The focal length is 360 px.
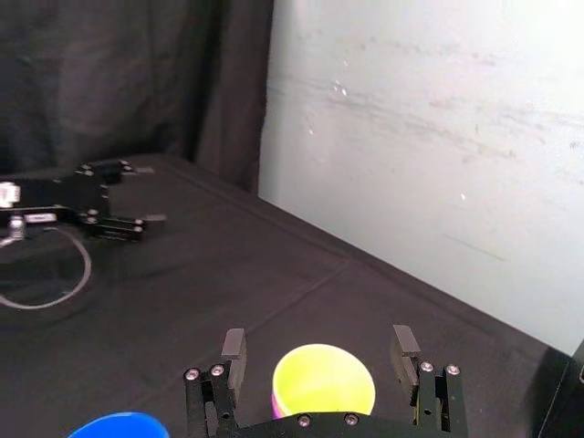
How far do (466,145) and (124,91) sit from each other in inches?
26.62

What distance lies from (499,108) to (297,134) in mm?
475

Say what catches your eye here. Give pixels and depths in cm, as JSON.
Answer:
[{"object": "yellow-green cup", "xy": [324, 381], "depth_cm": 26.2}]

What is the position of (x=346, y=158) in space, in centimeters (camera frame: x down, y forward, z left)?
(-15.6, 84.4, -11.9)

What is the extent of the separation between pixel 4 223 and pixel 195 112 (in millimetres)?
591

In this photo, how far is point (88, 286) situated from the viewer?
1.376 feet

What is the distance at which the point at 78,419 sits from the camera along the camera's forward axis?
0.926ft

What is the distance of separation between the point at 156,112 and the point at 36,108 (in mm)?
218

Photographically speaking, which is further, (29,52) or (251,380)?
(29,52)

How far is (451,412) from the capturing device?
0.135 m

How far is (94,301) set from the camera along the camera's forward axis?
399mm

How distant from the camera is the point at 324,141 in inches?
34.58

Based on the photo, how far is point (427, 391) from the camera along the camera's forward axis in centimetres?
14.3

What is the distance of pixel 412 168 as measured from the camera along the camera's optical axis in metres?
0.733

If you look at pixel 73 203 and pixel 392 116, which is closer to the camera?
pixel 73 203

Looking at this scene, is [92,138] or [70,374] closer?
[70,374]

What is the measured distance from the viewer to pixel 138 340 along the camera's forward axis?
1.171 ft

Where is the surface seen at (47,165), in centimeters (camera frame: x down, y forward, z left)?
(-12.1, 72.5, 50.5)
